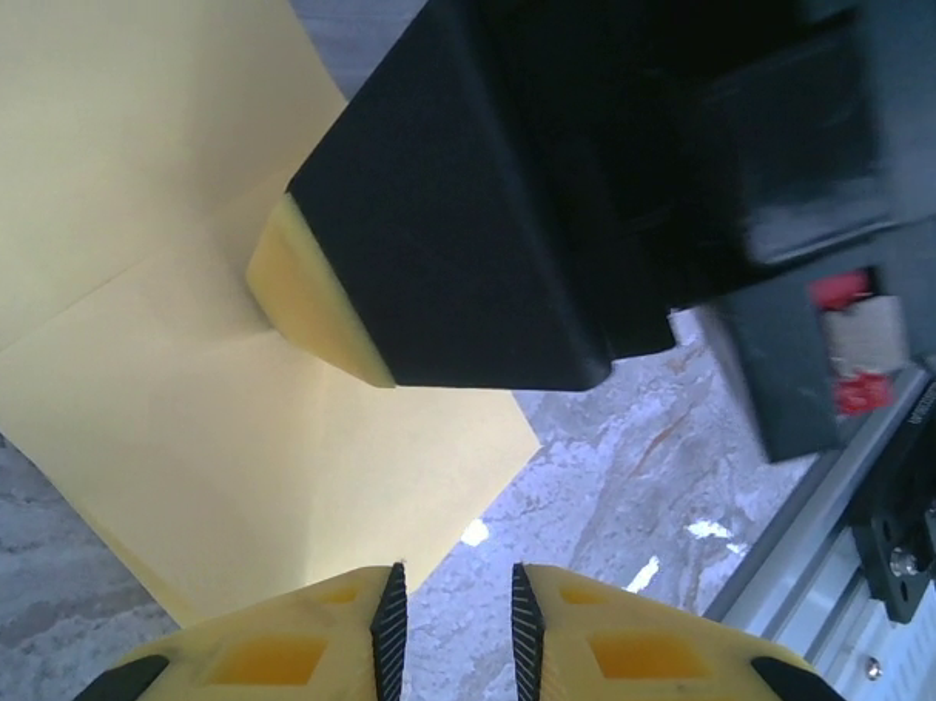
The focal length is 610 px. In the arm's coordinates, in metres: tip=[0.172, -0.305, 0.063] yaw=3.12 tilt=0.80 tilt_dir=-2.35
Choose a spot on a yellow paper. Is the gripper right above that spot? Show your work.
Yellow paper: pixel (249, 469)
Where the gripper would land: (328, 546)
Gap right in the picture ≈ -0.018 m
Gap up in the picture ≈ 0.018 m
Picture right, in the arm's axes = (cos(yaw), sin(yaw)) = (cos(3.12), sin(3.12)) = (-1.000, 0.022)
Picture up, in the arm's axes = (-sin(yaw), cos(yaw)) = (-0.022, -1.000)
Move = gap right · picture right + gap up · picture up = -0.018 · (-1.000, 0.022) + 0.018 · (-0.022, -1.000) = (0.018, -0.018) m
Target = tip + move = (0.172, -0.305) + (0.018, -0.018) = (0.190, -0.323) m
Length of the move = √(0.018² + (-0.018)²) = 0.025 m
Lined up (within 0.02 m)? 0.025 ≥ 0.02, so no
